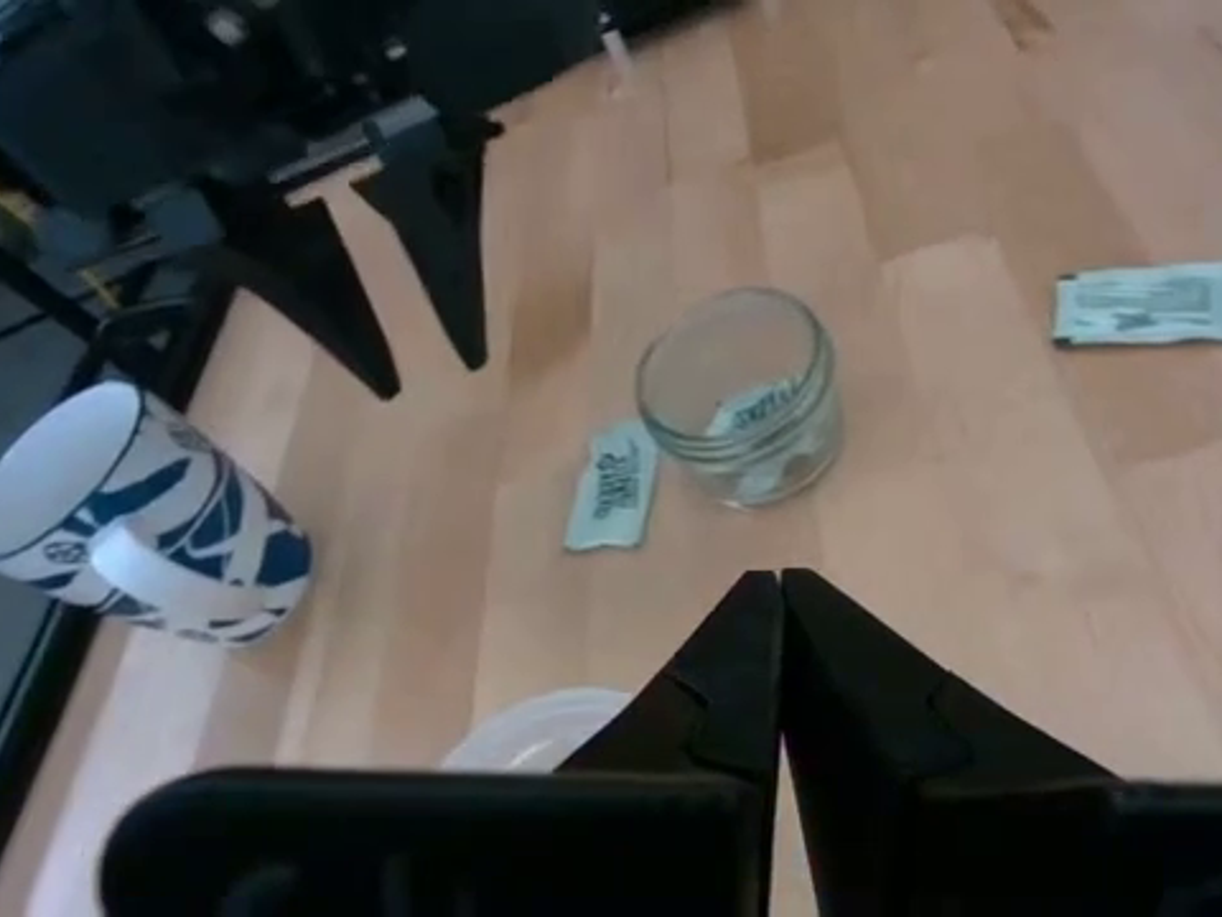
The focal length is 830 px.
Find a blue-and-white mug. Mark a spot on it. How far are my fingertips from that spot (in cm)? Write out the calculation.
Where the fingertips would meet: pixel (759, 611), depth: about 11.0 cm
Blue-and-white mug: pixel (123, 518), depth: about 30.0 cm
Ahead = object depth - fingertip depth = 30.0 - 11.0 = 19.0 cm
Right of the fingertips: about -21.5 cm
Down from the fingertips: about 0.0 cm
Distance = sqrt(ahead^2 + right^2 + down^2) = sqrt(19.0^2 + (-21.5)^2 + 0.0^2) = 28.7 cm
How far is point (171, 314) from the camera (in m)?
0.562
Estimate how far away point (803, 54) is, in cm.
48.1
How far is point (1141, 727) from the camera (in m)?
0.222
